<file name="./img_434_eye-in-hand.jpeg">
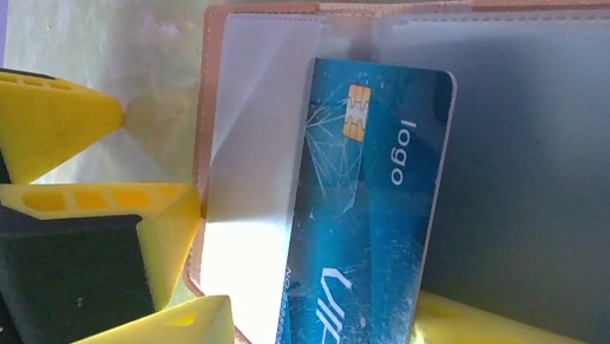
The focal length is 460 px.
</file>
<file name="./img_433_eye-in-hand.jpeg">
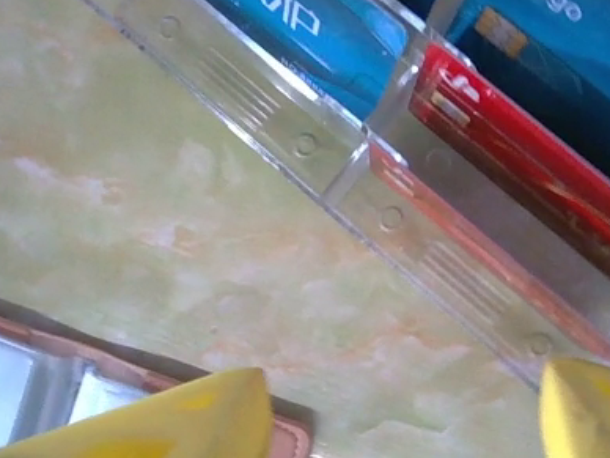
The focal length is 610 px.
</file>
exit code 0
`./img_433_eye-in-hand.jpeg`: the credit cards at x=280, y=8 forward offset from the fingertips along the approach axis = 90 mm
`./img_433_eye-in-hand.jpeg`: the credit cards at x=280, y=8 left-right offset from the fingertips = left 31 mm
